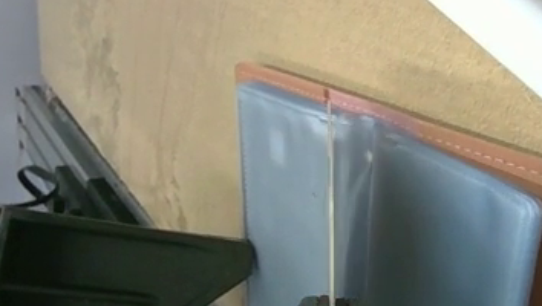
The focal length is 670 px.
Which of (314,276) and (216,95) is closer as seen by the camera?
(314,276)

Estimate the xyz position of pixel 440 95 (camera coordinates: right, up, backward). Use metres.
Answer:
(0.041, 0.014, -0.160)

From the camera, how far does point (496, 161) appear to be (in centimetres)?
14.2

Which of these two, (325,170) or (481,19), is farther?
(325,170)

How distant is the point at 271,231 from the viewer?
8.73 inches

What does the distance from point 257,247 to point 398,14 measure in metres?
0.100

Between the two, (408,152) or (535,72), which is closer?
(535,72)

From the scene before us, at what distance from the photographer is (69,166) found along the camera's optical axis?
0.544 metres

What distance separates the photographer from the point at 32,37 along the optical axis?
70.5cm

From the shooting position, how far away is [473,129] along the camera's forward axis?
0.495ft

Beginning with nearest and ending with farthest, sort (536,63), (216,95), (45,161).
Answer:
(536,63)
(216,95)
(45,161)

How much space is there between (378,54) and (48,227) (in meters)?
0.117

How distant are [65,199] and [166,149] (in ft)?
0.655

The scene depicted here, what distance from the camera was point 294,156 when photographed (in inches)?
7.94

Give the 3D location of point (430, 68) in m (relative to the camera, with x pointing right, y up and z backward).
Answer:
(0.040, 0.021, -0.163)

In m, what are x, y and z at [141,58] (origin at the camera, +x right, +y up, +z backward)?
(-0.067, 0.049, -0.367)

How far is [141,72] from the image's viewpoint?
1.212 ft

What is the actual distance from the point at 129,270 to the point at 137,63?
6.95 inches

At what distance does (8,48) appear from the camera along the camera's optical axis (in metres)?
0.697

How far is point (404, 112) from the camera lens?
171 millimetres

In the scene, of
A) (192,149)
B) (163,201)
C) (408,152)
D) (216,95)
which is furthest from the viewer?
(163,201)
